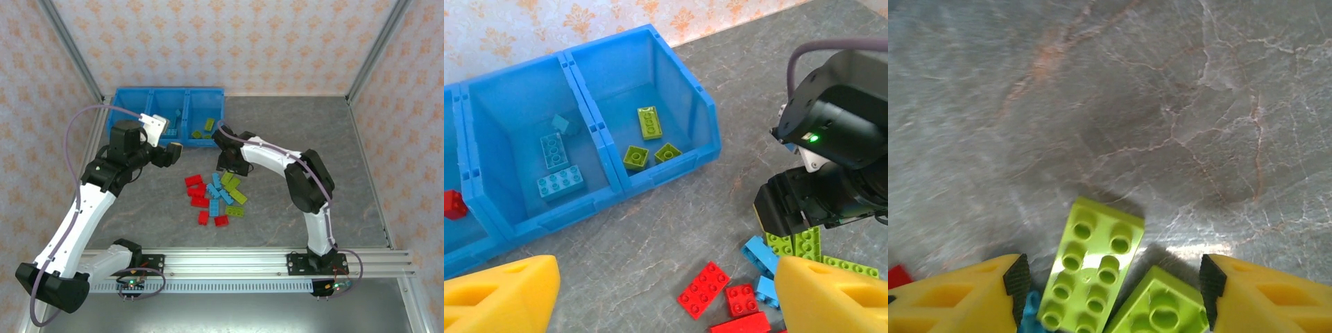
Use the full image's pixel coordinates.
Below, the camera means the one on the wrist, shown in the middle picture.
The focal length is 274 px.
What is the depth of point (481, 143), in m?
0.348
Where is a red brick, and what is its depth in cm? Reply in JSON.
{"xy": [704, 289], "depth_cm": 32.7}
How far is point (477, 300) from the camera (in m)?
0.071
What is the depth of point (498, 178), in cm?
35.1
